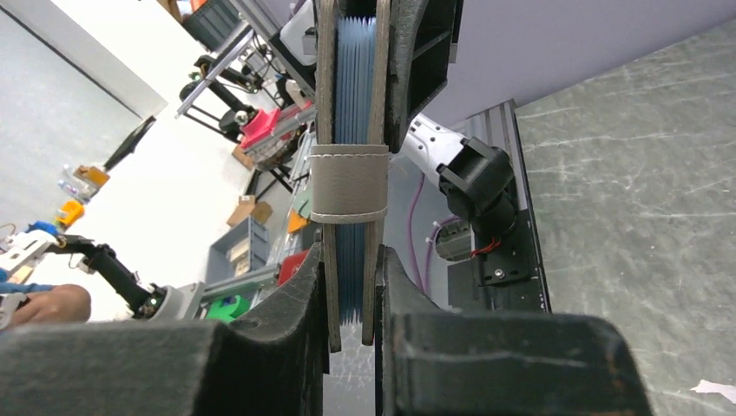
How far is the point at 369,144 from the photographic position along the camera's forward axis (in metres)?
0.104

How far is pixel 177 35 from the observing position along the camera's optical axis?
115.79 inches

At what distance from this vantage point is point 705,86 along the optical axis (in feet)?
1.663

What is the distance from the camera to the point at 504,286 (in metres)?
0.491

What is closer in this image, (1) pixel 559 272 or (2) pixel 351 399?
(1) pixel 559 272

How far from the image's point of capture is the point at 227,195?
3.052m

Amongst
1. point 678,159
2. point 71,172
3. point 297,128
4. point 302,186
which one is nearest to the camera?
point 678,159

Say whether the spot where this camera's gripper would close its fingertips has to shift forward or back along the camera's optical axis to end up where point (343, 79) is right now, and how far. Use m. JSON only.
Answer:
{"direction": "back", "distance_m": 0.044}

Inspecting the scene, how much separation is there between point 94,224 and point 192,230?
1.957 feet

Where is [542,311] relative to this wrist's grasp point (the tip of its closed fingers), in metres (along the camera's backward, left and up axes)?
(-0.294, -0.204, -0.106)

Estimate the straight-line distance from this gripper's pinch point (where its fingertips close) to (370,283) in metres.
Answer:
0.032

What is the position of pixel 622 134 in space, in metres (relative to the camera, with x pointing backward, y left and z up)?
(-0.535, -0.356, 0.103)

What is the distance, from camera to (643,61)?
59.9 cm

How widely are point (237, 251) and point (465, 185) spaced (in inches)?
94.41

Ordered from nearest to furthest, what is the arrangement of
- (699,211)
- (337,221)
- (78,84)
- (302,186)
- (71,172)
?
(337,221), (699,211), (302,186), (71,172), (78,84)

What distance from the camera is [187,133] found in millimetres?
2933

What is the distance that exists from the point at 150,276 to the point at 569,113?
2.587m

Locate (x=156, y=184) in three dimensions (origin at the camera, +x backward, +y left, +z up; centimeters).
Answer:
(-264.1, 154.0, 15.6)

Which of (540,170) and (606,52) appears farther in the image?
(606,52)

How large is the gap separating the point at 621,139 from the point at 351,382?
0.518m

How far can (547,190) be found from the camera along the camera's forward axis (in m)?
0.551

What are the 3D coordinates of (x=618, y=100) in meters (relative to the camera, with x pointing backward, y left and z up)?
(-0.579, -0.378, 0.165)

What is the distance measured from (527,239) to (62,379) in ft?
1.756

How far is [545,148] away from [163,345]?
0.649m

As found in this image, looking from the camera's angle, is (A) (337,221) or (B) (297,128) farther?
(B) (297,128)

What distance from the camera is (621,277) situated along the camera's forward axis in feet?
1.375

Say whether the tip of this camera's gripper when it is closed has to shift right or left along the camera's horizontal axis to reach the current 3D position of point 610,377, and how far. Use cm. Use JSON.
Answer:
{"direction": "right", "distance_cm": 2.5}
